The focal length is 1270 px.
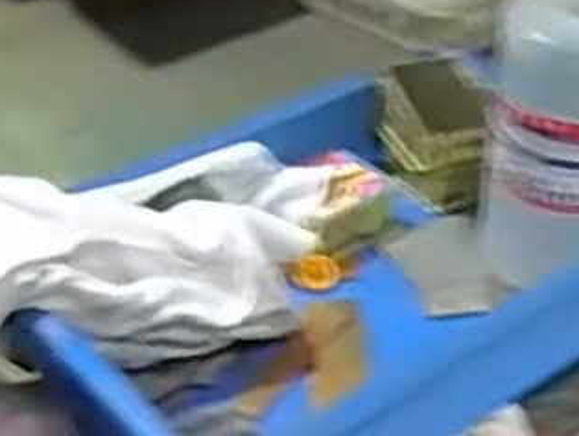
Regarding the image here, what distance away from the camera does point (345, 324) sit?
594 millimetres

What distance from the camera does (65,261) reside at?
21.55 inches

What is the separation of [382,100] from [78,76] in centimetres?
32.0

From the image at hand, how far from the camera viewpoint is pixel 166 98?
0.950 meters

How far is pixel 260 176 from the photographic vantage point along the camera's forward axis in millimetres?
641

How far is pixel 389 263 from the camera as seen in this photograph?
63.0 centimetres

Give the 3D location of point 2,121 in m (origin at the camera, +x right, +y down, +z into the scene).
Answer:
(-0.200, -0.068, 0.891)

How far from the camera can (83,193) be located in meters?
0.587

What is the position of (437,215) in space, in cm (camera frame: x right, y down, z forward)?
(8.0, -0.2, 67.6)

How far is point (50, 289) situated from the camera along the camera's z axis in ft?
1.739

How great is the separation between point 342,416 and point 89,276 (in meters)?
0.130

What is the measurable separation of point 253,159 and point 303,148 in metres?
0.043

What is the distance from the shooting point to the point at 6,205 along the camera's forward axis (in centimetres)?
55.7

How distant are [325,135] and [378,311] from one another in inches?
4.73

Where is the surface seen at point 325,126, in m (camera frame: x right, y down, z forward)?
(0.019, -0.048, 0.669)

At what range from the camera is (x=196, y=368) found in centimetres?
58.1
